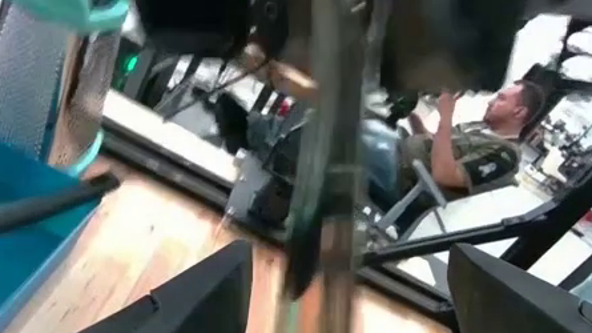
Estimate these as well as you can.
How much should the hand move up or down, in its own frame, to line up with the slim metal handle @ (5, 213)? Go 3.0 inches down.
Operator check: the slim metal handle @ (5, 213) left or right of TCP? For the slim metal handle @ (5, 213), it's left.
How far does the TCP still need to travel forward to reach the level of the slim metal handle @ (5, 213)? 8.7 inches ahead.
